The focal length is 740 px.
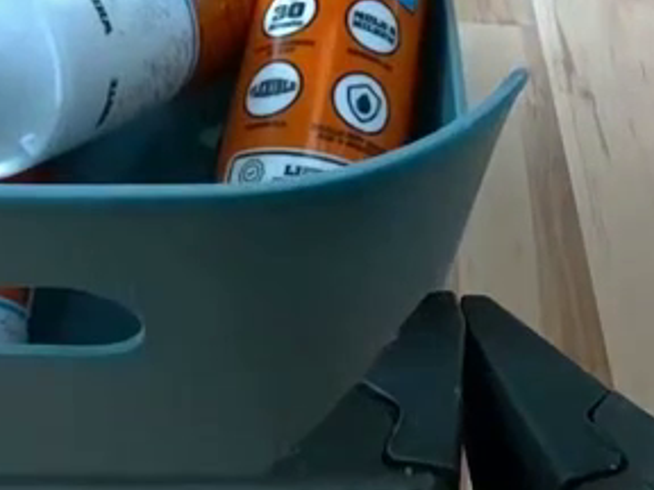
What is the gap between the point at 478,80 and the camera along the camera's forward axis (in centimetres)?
34.3

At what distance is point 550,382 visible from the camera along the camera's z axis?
75 millimetres

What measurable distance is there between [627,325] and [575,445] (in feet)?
0.619

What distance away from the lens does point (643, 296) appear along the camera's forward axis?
0.797ft

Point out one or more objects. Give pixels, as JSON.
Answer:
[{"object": "blue bin", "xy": [264, 268]}]

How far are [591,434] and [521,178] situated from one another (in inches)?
9.32

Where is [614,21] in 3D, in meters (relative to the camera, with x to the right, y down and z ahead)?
(0.157, -0.122, 0.380)

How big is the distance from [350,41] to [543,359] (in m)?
0.114

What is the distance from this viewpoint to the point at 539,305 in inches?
9.50

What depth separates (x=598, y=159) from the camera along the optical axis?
0.297 m

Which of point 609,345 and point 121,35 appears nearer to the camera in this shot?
point 121,35

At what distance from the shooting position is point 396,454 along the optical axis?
6.2cm

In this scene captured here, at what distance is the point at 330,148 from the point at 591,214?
14.9cm

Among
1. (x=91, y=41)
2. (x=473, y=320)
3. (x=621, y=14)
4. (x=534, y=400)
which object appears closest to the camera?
(x=534, y=400)

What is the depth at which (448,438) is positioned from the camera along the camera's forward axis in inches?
2.57

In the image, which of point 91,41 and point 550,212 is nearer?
point 91,41

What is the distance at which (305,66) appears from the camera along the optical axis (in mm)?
172

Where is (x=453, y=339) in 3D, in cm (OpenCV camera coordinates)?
(1.5, 1.1, 8.8)
